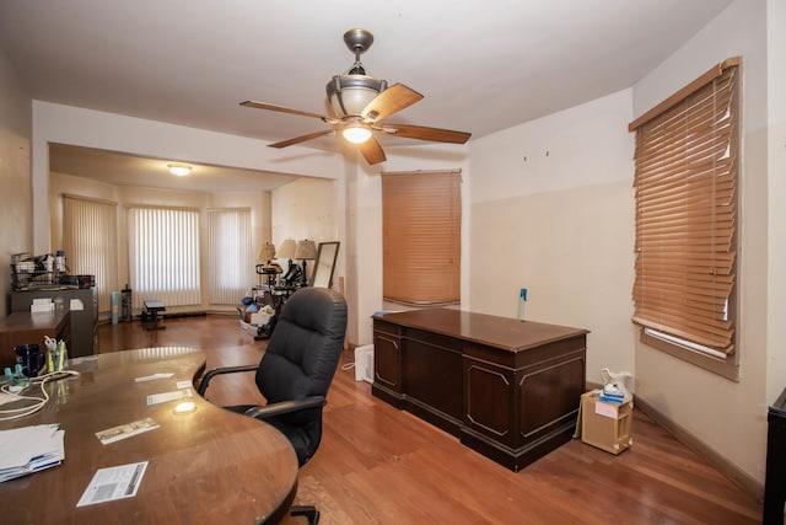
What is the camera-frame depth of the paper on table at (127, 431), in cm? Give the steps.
Edge pixels: (98, 439), (155, 421)
Physical span parallel to the image plane ≈ 18.9 cm
Span in the image = √((155 - 98)² + (439 - 421)²) = 60 px
Focal length ≈ 370 px
Distance from the camera = focal length · physical span / span in the image = 370 · 18.9 / 60 = 116.5 cm
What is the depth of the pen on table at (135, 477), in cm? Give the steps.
Edge pixels: (142, 463), (129, 495)
Physical span parallel to the image plane ≈ 8.6 cm
Span in the image = √((142 - 129)² + (495 - 463)²) = 35 px
Distance from the camera = focal length · physical span / span in the image = 370 · 8.6 / 35 = 90.9 cm
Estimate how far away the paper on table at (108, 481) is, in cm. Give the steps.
Edge pixels: (77, 506), (148, 462)
Physical span parallel to the image plane ≈ 20.4 cm
Span in the image = √((148 - 77)² + (506 - 462)²) = 84 px
Distance from the camera = focal length · physical span / span in the image = 370 · 20.4 / 84 = 89.9 cm
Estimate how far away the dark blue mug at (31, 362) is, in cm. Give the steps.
Edge pixels: (29, 343), (29, 377)
Physical span parallel to the image plane ≈ 14.9 cm
Span in the image = 377 - 343 = 34 px
Distance from the camera = focal length · physical span / span in the image = 370 · 14.9 / 34 = 162.1 cm
